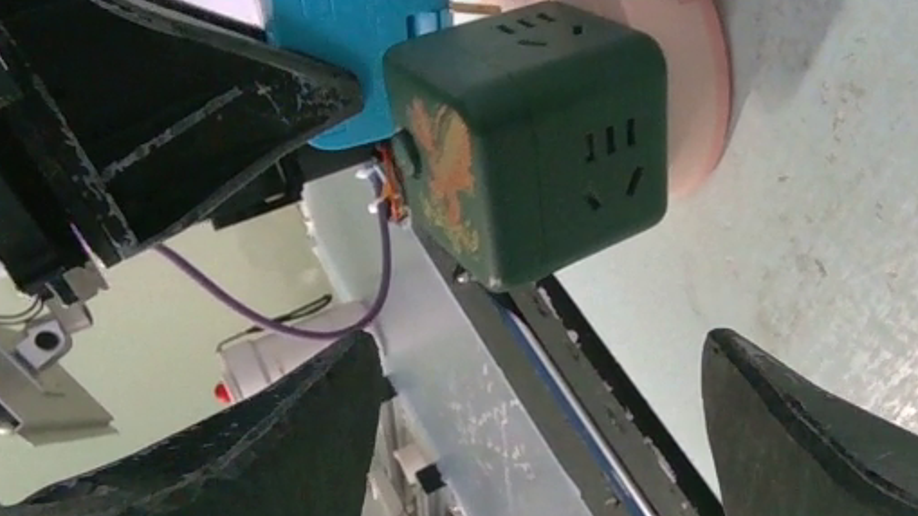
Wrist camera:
Input: How far should the jaws open to grab the dark green box-shaped adapter? A rough figure will do.
Output: 7 centimetres
Input: What depth does the camera see the dark green box-shaped adapter at? A rough figure will do.
Output: 18 centimetres
